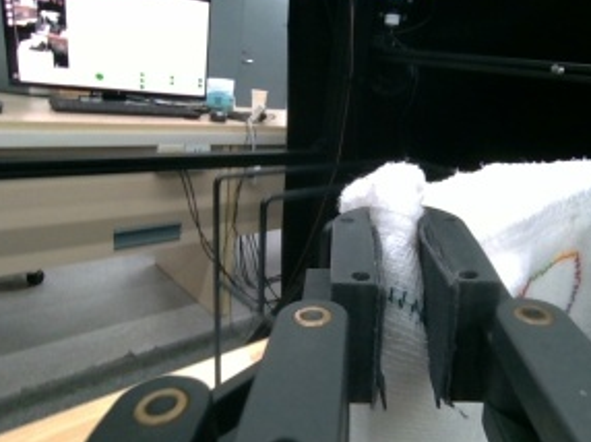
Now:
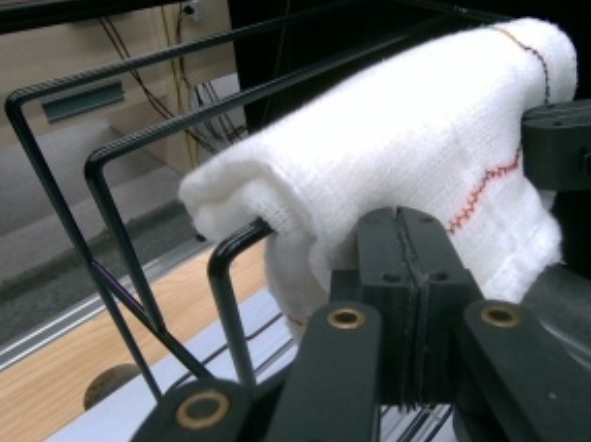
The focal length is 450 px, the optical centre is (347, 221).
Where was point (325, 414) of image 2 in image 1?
on the gripper
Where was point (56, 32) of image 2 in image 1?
[145, 179]
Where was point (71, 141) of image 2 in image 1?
[118, 271]
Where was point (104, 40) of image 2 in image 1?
[179, 190]
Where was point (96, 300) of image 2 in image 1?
hidden
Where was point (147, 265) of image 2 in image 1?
hidden
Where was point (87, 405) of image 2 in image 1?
out of view
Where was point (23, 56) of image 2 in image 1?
[113, 194]
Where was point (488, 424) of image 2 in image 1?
on the gripper
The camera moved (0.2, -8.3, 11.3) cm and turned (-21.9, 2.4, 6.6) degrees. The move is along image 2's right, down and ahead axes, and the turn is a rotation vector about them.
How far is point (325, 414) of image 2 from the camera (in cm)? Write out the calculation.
In image 1: it moves with the camera, so can't triangulate
Depth ≈ 5.2 cm
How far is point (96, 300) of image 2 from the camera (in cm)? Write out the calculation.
In image 1: hidden, so can't triangulate
Depth ≈ 117.2 cm
